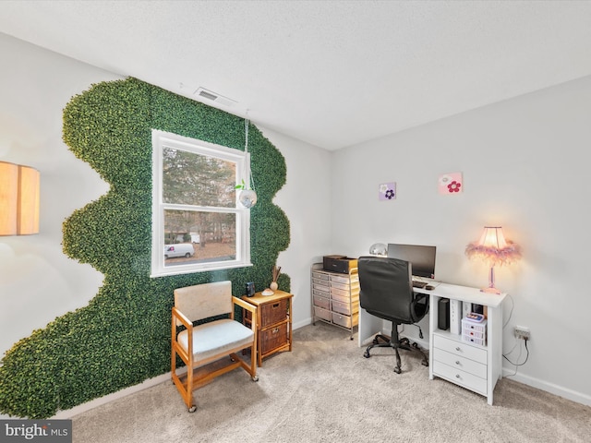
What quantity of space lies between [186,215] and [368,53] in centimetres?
211

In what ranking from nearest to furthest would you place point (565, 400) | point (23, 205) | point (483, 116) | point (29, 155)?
point (23, 205) < point (29, 155) < point (565, 400) < point (483, 116)

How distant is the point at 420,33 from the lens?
1.57 m

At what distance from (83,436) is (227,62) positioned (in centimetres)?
280

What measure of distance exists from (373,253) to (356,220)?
623mm

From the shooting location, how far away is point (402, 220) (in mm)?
3129

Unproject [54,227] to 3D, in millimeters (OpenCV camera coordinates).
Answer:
(-1705, 42, 1730)

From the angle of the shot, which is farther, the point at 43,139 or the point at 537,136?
the point at 537,136

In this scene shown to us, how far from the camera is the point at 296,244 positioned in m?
3.46

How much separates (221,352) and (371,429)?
1231 millimetres

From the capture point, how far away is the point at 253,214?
2.93 m

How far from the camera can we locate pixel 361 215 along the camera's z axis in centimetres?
358

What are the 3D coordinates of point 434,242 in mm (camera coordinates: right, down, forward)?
(1617, 242, 2852)

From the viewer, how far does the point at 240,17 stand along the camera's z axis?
145cm

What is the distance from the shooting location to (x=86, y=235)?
1.84 metres

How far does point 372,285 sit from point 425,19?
2.15 metres

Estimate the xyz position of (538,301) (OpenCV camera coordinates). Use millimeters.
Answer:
(2184, 717, 2199)

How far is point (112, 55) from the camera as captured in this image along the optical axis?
71.0 inches

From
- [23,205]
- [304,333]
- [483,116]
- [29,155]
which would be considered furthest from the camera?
[304,333]

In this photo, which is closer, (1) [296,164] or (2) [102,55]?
(2) [102,55]

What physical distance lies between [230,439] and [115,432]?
2.62ft

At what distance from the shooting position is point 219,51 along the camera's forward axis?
1731mm
